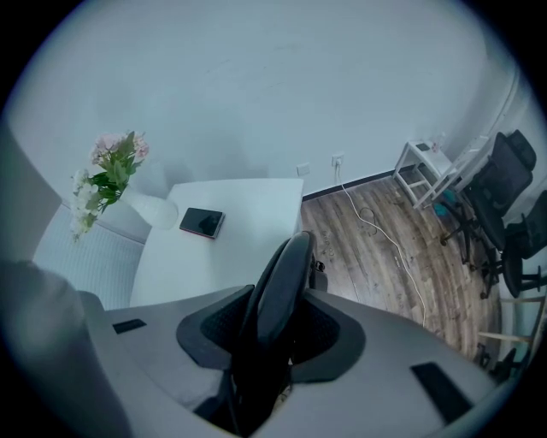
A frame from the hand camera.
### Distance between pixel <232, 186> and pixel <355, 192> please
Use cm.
Around 113.4 cm

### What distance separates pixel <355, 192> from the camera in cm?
Around 105.9 cm

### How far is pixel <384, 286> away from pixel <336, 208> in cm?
Around 73.1 cm

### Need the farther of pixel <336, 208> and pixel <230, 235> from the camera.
Pixel <336, 208>

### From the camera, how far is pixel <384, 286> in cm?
Around 71.3 cm

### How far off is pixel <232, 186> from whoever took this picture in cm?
Around 39.6 cm

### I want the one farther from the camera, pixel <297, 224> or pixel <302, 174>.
Pixel <302, 174>

